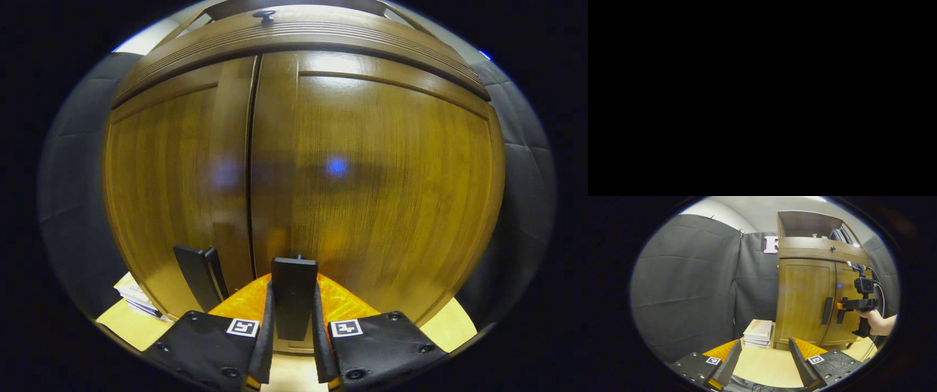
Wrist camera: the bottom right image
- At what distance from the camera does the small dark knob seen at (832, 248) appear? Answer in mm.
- 314 mm
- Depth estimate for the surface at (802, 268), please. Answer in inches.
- 16.4 in
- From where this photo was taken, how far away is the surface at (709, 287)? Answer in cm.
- 77.0 cm
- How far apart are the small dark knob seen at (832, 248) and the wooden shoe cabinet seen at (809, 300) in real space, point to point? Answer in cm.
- 36.6 cm
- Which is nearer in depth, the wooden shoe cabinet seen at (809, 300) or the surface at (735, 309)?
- the wooden shoe cabinet seen at (809, 300)
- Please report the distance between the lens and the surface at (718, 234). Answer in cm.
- 78.3 cm
